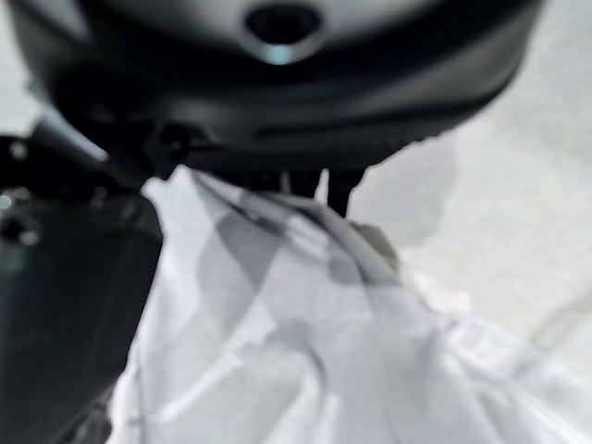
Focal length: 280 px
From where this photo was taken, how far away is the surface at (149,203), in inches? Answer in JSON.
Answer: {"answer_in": 2.8}
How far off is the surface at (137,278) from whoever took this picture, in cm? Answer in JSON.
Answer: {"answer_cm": 7.4}
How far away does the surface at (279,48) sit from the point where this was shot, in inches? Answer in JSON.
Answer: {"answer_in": 1.8}
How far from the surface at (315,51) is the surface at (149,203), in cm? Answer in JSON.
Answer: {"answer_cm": 5.3}
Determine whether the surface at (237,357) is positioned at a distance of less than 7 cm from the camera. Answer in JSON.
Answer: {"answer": false}
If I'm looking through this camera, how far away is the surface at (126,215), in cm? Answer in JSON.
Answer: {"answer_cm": 6.7}
